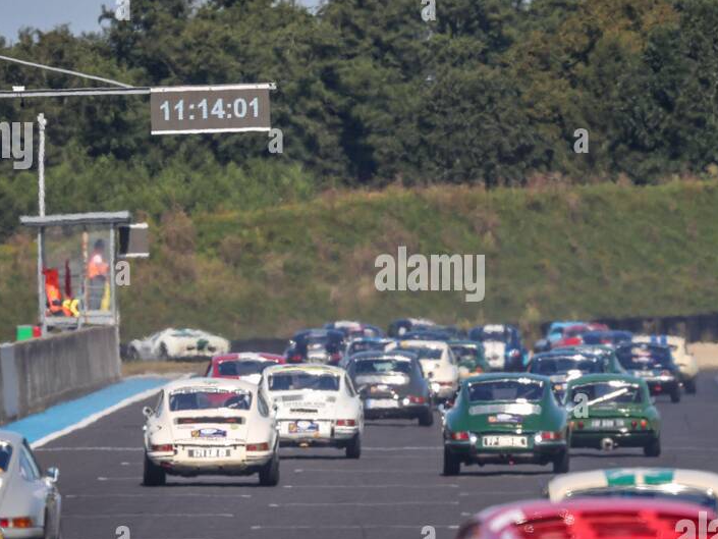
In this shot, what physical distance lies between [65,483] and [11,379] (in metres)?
15.2

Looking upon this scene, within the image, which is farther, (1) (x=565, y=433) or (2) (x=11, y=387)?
(2) (x=11, y=387)

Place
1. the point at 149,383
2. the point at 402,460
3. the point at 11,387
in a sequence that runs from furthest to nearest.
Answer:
the point at 149,383
the point at 11,387
the point at 402,460

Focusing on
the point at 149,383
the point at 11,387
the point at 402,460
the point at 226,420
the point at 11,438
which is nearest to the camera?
the point at 11,438

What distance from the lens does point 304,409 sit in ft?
124

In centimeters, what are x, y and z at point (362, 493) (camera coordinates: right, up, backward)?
(4, -291, -3150)

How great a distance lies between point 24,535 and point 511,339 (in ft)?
161

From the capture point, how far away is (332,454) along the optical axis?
39.8m

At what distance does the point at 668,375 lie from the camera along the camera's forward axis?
56.3 meters

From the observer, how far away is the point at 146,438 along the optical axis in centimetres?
3195

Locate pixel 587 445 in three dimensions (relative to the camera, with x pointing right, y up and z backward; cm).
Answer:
(352, -272, -3733)

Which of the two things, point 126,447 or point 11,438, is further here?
point 126,447

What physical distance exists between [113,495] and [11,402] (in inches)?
669

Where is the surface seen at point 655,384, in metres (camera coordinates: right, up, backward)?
(6.90, -2.68, -56.37)

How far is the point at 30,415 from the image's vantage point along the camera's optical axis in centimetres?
5064

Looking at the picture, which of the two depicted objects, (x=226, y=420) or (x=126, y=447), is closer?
(x=226, y=420)

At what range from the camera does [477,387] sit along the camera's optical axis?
114 feet

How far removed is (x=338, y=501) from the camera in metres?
30.2

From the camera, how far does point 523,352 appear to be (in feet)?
231

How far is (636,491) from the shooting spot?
1750 cm

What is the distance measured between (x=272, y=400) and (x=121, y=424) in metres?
10.6

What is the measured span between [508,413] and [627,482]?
16254 mm

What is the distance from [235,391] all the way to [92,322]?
1471 inches
